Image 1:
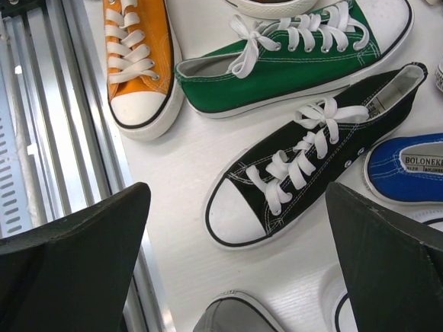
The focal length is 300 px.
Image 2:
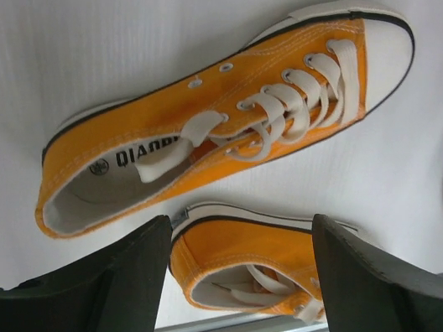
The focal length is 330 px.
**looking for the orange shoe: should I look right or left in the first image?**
left

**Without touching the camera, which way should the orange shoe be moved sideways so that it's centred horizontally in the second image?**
left

